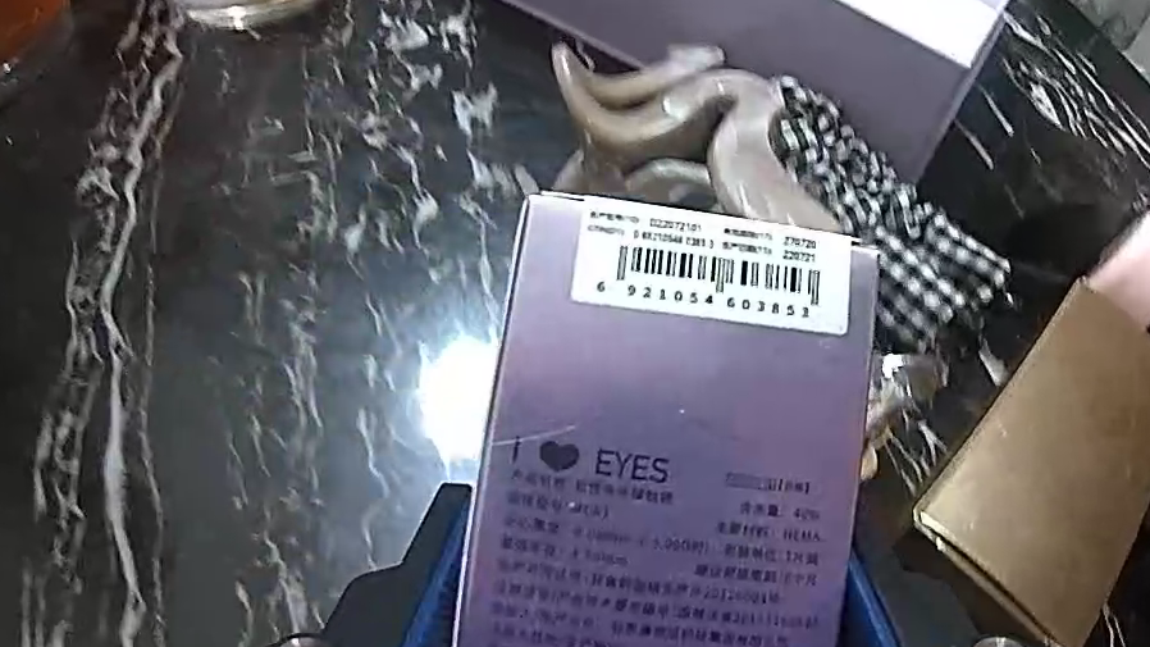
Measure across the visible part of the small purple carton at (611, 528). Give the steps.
Actual span ≈ 4.9 cm
Endpoints: (475, 507), (846, 564)
Apparent span = √((846 − 475)² + (564 − 507)²) = 375 px
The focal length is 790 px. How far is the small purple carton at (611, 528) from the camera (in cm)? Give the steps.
Depth = focal length × actual span ÷ apparent span = 790 × 4.9 ÷ 375 = 10.3 cm
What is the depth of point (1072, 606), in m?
0.126
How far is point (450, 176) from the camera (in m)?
0.217
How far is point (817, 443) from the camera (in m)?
0.100
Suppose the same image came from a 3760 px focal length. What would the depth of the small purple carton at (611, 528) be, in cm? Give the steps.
Depth = focal length × actual span ÷ apparent span = 3760 × 4.9 ÷ 375 = 49.1 cm
